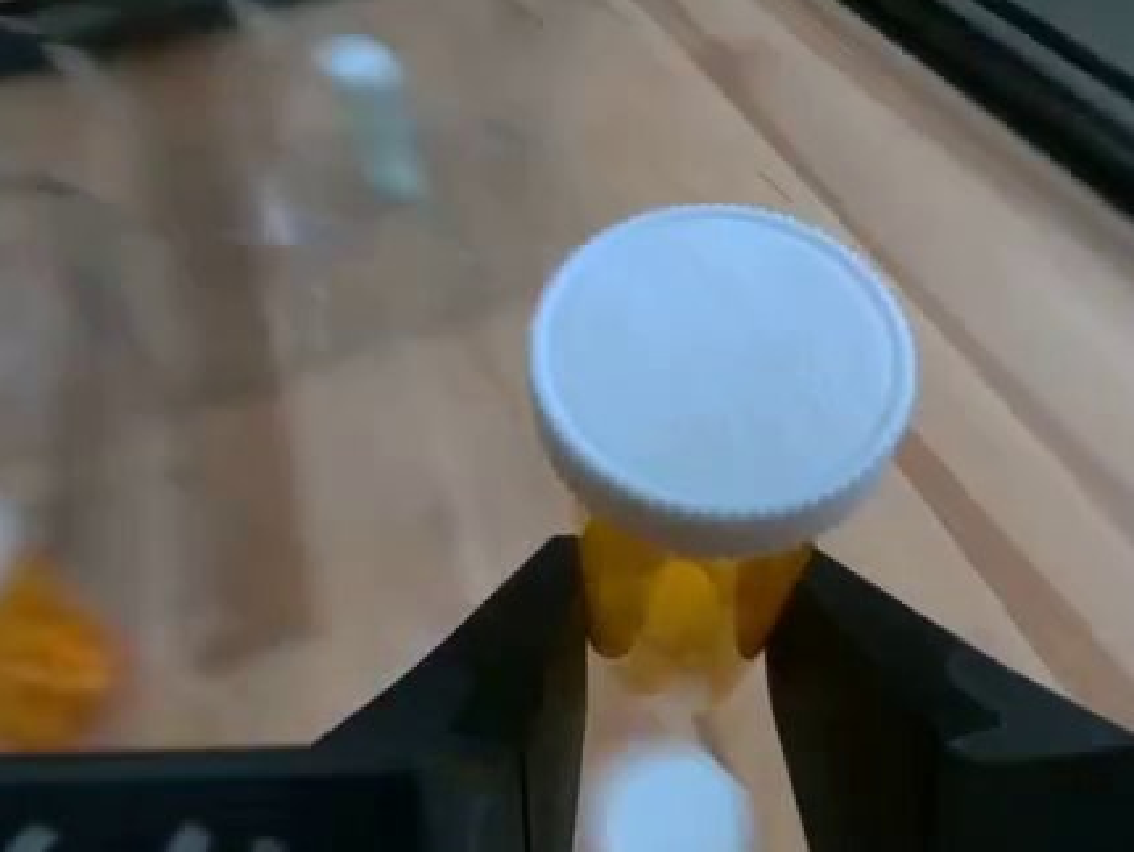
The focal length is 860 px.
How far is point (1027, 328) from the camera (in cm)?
29.6
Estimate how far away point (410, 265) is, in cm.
35.0
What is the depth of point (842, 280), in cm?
6.8
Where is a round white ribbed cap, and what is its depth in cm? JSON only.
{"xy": [671, 805], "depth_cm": 14.6}
